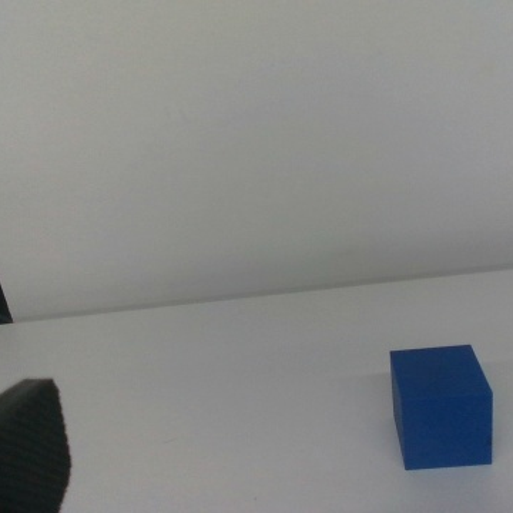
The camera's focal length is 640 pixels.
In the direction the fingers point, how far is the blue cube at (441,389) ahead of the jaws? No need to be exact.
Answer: ~0.20 metres
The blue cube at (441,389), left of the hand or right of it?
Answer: right
